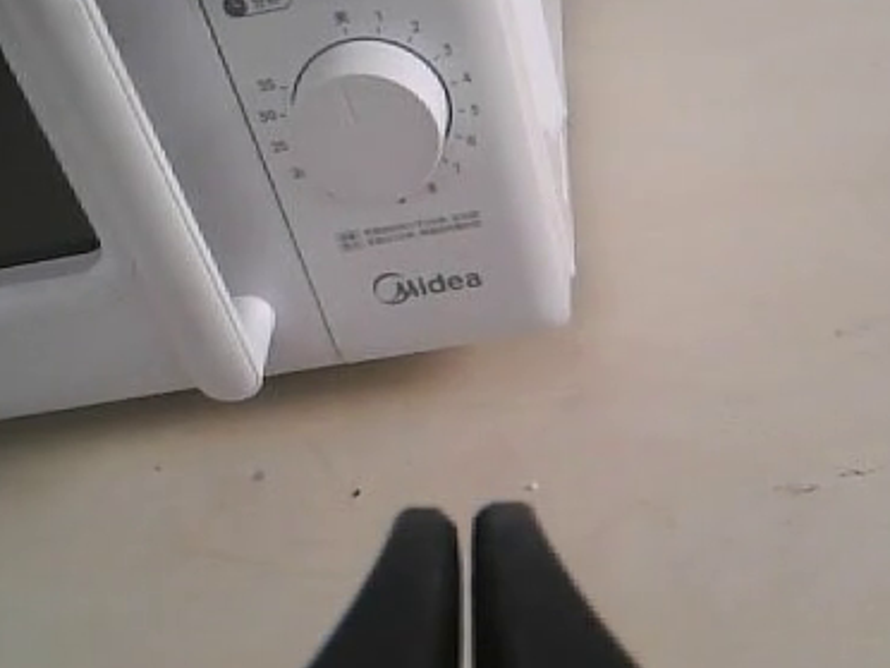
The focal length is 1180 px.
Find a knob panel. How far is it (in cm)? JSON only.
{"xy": [364, 118], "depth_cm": 32.9}
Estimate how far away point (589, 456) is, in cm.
36.5
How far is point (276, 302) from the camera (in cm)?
38.6
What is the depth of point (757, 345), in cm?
38.7
